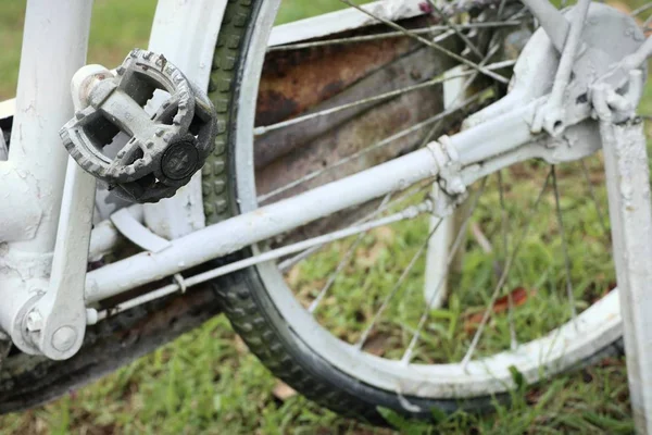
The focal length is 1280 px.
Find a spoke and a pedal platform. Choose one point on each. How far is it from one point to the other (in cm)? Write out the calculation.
Spoke: pixel (375, 98), depth ≈ 102.9 cm
Pedal platform: pixel (141, 128), depth ≈ 79.7 cm
Difference in the image plane ≈ 15.9 cm
Depth difference = 102.9 - 79.7 = 23.2 cm
Straight-line distance = √(difference in the image plane² + depth difference²) = √(15.9² + 23.2²) = 28.1 cm
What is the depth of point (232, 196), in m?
0.977
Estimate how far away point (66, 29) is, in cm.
86.8
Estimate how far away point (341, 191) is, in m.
0.949
